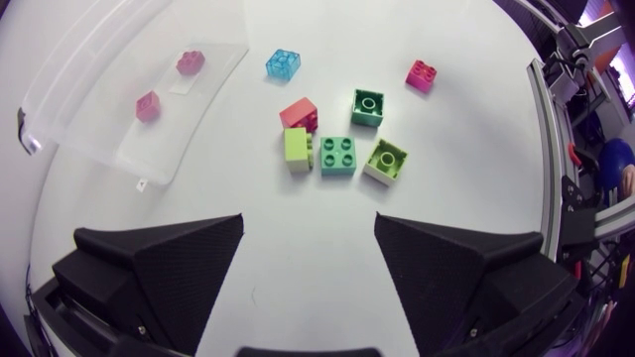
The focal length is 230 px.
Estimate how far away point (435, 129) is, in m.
0.228
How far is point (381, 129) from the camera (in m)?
0.231
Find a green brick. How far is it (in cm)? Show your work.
Pixel: (338, 160)
Edge pixels: (338, 137), (338, 174)
Span in pixels = 174 - 137 = 37 px
True span: about 3.4 cm
Depth = focal length * true span / span in pixels = 230 * 3.4 / 37 = 21.1 cm
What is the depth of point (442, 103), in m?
0.241
